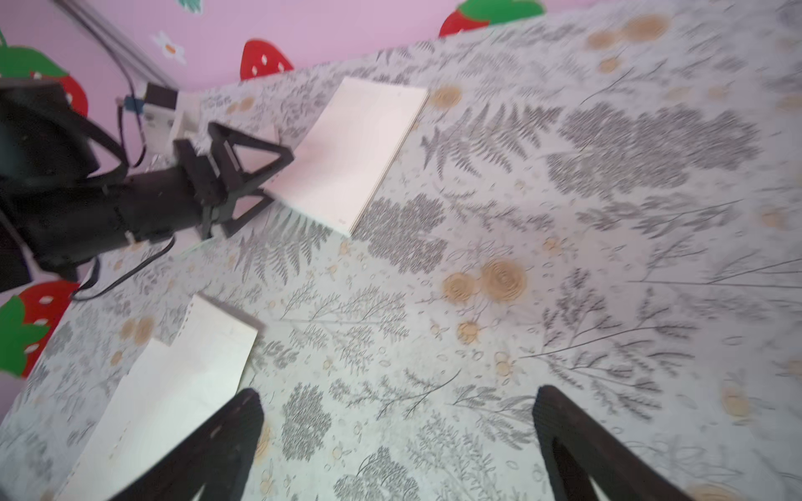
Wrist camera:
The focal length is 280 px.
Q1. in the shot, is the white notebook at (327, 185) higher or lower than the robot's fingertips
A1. higher

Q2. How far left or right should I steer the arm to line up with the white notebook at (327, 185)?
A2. 99 mm to the left

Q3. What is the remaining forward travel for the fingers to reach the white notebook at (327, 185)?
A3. 319 mm

